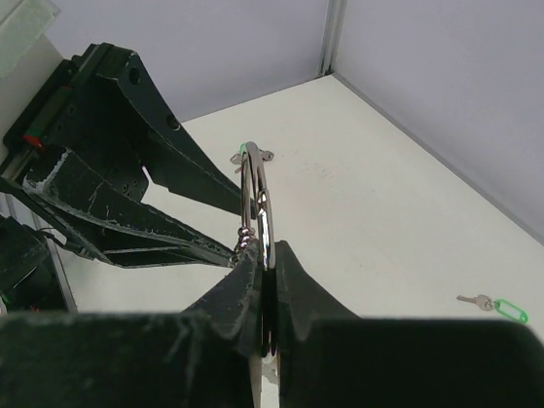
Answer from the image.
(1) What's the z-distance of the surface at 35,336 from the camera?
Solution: 3 centimetres from the camera.
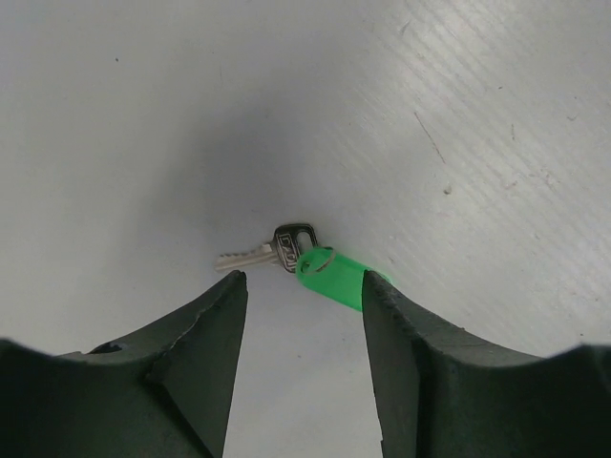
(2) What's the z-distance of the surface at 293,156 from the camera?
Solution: 16 centimetres from the camera.
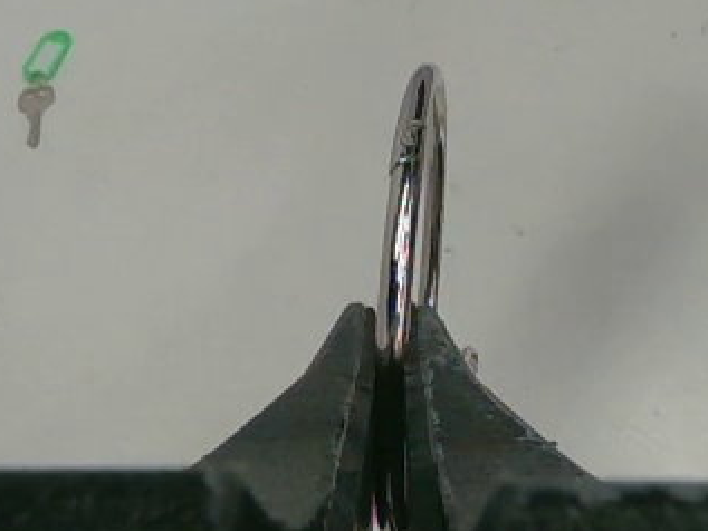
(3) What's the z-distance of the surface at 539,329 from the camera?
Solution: 47 centimetres from the camera.
